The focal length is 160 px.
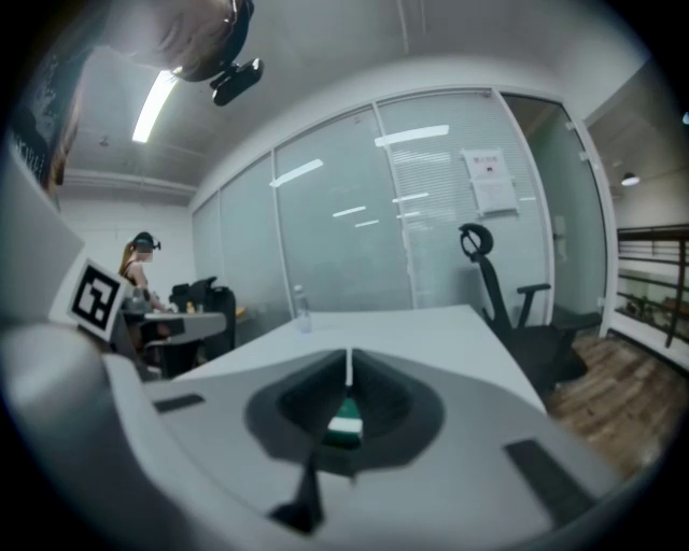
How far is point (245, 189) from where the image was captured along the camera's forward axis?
157.1 cm

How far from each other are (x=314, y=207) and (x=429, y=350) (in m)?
1.262

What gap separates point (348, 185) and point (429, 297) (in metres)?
1.019

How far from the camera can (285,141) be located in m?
1.313

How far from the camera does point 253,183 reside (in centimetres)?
151.9

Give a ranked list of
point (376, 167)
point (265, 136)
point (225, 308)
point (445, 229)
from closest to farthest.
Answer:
point (225, 308)
point (445, 229)
point (376, 167)
point (265, 136)

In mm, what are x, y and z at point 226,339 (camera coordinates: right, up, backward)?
(-655, -363, -703)

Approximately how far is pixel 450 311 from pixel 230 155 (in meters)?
2.986

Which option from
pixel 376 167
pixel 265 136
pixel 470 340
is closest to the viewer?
pixel 470 340

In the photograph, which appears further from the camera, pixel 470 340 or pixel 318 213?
pixel 318 213

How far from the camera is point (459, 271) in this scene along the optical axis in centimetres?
95.7

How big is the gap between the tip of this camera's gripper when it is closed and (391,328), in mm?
613

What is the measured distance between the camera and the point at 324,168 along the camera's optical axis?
1210mm

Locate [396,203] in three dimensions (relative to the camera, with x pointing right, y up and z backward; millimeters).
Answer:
(331, 473, -1052)

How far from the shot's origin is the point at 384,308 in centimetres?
116.0

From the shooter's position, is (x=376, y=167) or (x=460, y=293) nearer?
(x=460, y=293)

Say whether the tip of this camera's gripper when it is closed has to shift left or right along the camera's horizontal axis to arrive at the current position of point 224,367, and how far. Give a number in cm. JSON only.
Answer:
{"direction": "left", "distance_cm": 45.0}

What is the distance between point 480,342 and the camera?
39.5 cm

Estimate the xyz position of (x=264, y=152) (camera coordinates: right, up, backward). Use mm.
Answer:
(-933, 1314, -1412)

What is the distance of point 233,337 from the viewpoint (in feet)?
2.334

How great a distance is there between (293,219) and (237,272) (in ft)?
3.468

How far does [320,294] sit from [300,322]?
0.600 meters

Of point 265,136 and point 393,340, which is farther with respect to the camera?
point 265,136

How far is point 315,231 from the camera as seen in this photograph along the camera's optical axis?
4.249ft

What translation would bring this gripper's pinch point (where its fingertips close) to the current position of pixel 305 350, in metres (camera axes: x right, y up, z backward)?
(-0.163, -0.250, -0.468)

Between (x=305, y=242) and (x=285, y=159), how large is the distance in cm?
88.7

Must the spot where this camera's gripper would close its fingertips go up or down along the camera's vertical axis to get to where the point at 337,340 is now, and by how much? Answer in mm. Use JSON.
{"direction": "down", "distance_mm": 230}
